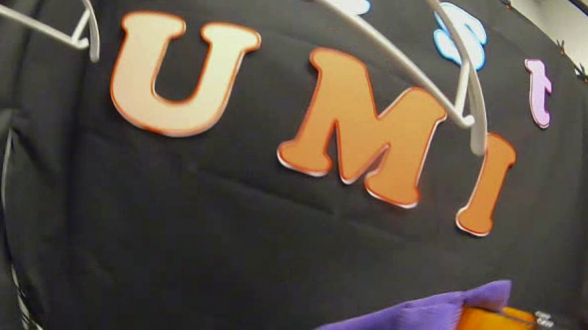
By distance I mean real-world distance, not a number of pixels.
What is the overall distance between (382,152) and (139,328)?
2.462 ft

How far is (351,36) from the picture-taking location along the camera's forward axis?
0.694m

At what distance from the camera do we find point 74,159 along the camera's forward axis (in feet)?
2.046

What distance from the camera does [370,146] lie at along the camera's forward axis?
0.688 metres

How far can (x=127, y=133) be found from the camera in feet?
2.081

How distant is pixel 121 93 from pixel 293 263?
584mm

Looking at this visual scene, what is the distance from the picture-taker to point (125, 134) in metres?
0.634

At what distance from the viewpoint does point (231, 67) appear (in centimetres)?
66.4

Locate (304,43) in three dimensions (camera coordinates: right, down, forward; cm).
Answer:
(4.2, -31.1, 68.2)

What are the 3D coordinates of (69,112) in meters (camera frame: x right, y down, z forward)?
(-0.525, -0.164, 0.622)

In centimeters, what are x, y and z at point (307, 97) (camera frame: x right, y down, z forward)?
(3.6, -16.4, 67.6)

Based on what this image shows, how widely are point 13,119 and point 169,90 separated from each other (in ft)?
1.407

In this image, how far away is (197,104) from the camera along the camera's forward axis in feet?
2.137

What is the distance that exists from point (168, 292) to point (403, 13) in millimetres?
979

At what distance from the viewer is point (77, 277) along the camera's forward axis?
608mm

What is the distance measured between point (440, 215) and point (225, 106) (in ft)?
1.879

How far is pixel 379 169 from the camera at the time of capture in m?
0.691

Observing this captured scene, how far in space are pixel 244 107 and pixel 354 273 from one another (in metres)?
0.479
